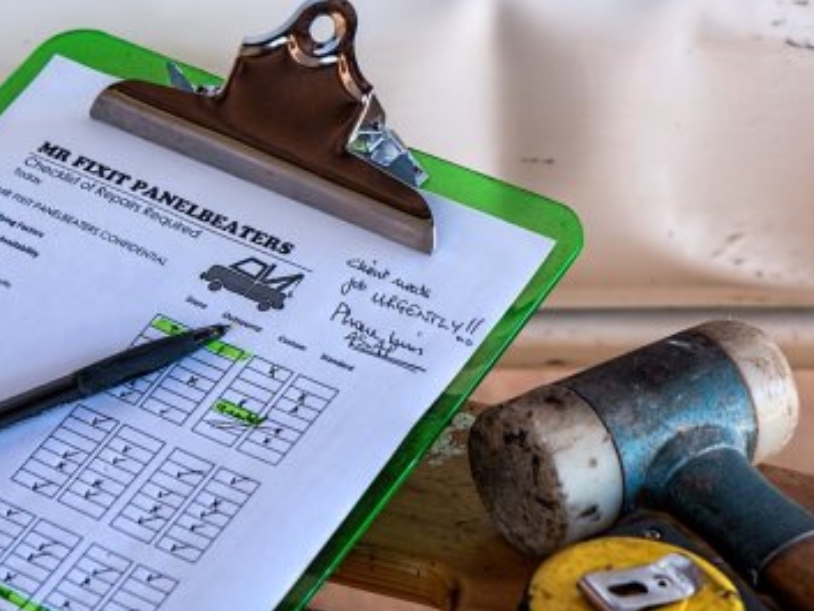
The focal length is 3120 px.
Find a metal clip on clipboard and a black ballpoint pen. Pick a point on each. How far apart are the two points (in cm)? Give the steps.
Metal clip on clipboard: pixel (291, 125), depth ≈ 103.6 cm
Black ballpoint pen: pixel (5, 411), depth ≈ 95.9 cm
Offset across the image ≈ 12.6 cm
Depth offset = 103.6 - 95.9 = 7.7 cm
Distance = sqrt(offset across the image^2 + depth offset^2) = sqrt(12.6^2 + 7.7^2) = 14.8 cm
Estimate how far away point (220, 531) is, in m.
0.931
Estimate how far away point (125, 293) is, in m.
1.006
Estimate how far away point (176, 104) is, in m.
1.056
